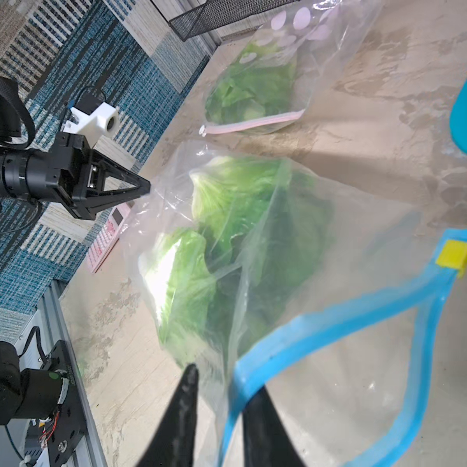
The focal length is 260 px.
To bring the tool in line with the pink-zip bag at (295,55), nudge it right.
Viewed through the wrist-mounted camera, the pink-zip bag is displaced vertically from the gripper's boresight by 12.3 cm up.
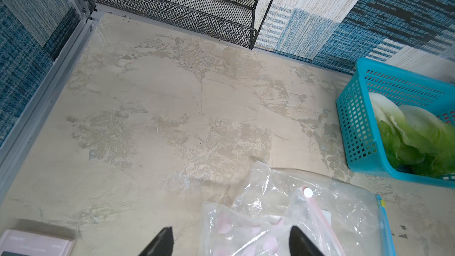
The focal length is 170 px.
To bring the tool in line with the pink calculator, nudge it left.
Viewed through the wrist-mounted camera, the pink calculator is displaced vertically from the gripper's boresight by 14.1 cm down.
